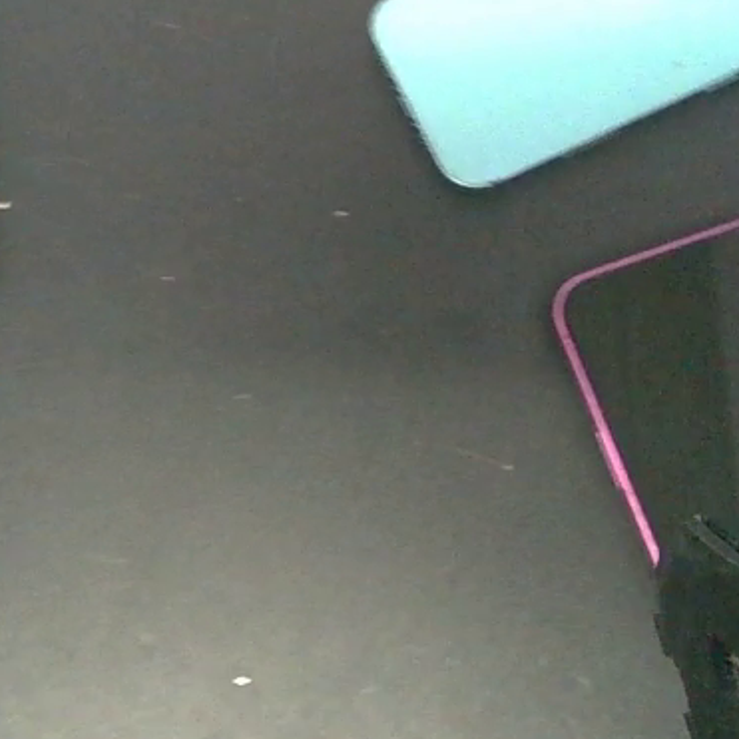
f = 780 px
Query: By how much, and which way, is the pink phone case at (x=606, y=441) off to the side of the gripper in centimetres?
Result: 8.8 cm right
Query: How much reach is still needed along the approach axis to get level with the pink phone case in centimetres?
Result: 10.5 cm
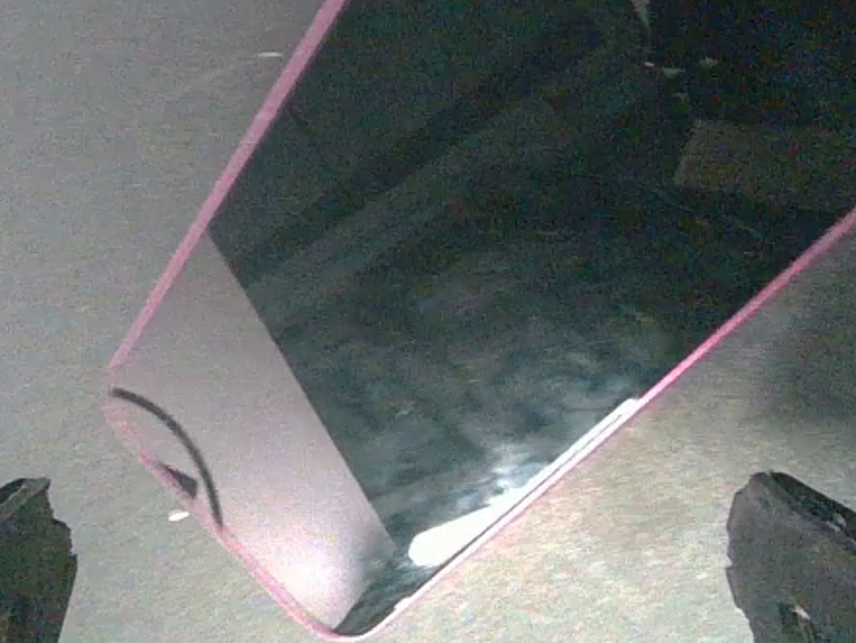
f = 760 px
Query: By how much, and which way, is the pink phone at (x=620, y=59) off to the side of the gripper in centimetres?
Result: 2.9 cm right
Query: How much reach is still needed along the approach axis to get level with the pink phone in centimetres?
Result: 3.2 cm
